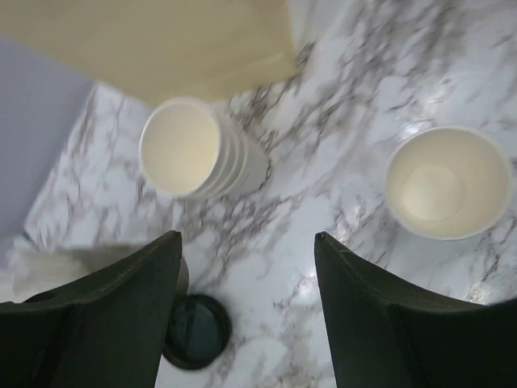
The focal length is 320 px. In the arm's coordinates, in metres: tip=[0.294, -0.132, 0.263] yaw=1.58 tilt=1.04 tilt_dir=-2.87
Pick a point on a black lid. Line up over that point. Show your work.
Black lid: at (199, 325)
Where the gripper would land: (339, 234)
Error right in the picture ≈ -0.185 m
Error up in the picture ≈ -0.121 m
Picture right, in the arm's axes = (cos(yaw), sin(yaw)) = (cos(1.58), sin(1.58)) = (-0.009, 1.000)
Picture up, in the arm's axes = (-sin(yaw), cos(yaw)) = (-1.000, -0.009)
Move = error right · picture right + error up · picture up = -0.185 · (-0.009, 1.000) + (-0.121) · (-1.000, -0.009) = (0.123, -0.184) m
New position = tip + move = (0.294, -0.132) + (0.123, -0.184) = (0.417, -0.316) m
Distance to move = √(0.123² + (-0.184)²) = 0.221 m
Lined up to begin with (within 0.02 m)? 0.221 ≥ 0.02, so no
